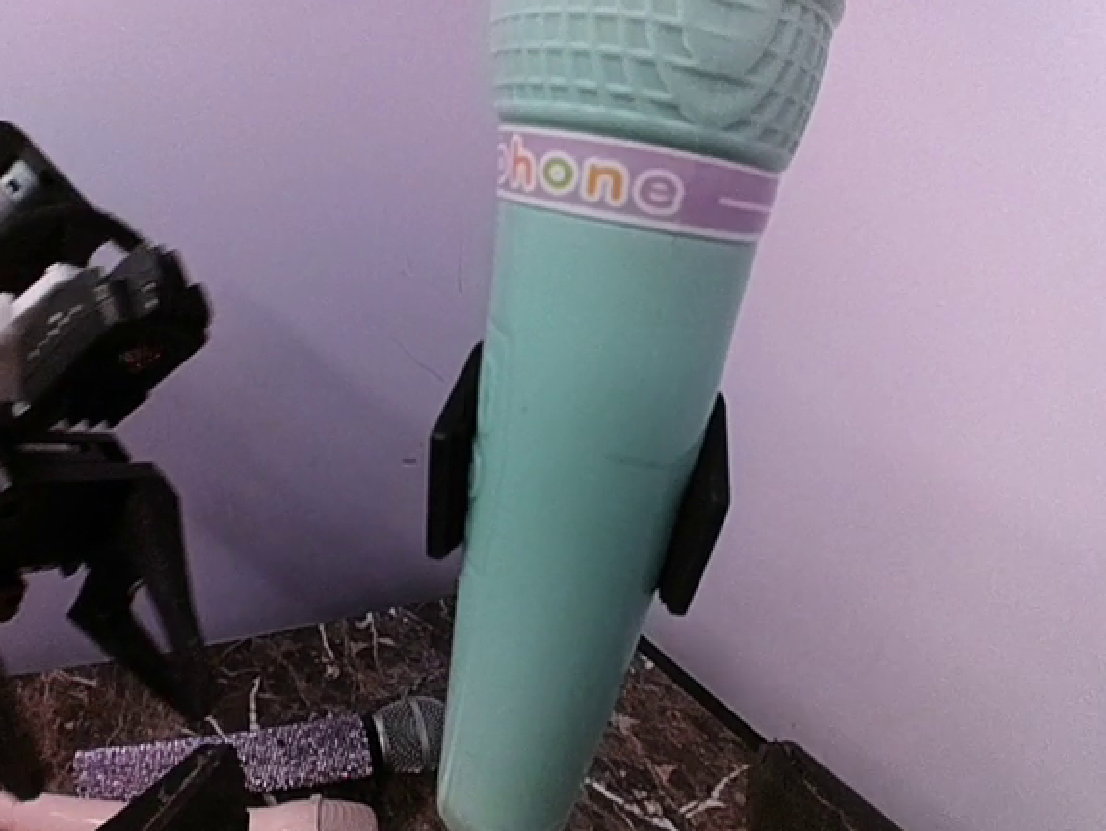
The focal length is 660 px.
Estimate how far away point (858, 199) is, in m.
0.347
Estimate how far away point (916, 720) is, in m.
0.339
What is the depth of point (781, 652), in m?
0.439
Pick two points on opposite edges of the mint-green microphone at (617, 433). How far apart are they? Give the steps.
Actual size ≈ 4.2 cm
Edge pixels: (445, 410), (724, 448)
Apparent size = √((724 - 445)² + (448 - 410)²) = 282 px
